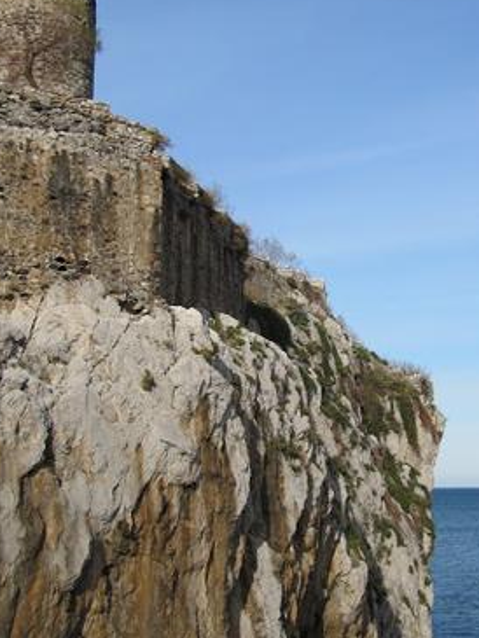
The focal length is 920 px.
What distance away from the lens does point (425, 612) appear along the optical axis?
35.6 m

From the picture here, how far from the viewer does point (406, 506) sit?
3992 cm

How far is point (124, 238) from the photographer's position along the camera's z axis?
20.7 meters

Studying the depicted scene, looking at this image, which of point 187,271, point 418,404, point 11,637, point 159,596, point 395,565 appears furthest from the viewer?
point 418,404

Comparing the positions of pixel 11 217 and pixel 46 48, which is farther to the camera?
pixel 46 48

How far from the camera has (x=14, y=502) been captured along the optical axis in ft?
50.7

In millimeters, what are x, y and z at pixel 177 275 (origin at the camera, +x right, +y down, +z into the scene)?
(-1545, -1097, 23050)

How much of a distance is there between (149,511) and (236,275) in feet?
44.0

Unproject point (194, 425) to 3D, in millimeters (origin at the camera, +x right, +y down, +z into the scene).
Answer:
(-903, 2177, 18936)

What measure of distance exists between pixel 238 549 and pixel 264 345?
7.79 meters

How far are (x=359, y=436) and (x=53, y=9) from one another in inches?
795

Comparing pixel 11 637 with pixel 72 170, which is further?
pixel 72 170

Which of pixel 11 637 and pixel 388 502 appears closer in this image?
pixel 11 637

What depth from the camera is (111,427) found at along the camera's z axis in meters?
17.5

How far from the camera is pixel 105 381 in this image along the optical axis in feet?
59.2

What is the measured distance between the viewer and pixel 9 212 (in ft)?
63.6

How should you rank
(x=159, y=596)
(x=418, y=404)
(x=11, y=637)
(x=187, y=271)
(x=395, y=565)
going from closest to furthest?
(x=11, y=637)
(x=159, y=596)
(x=187, y=271)
(x=395, y=565)
(x=418, y=404)

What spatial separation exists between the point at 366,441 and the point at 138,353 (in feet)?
66.5

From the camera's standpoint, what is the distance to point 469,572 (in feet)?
234

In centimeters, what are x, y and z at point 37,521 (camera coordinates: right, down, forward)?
(-336, 338, 1569)

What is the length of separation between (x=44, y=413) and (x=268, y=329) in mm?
21967

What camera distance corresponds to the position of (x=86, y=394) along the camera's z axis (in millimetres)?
17498

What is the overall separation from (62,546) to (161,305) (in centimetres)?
659
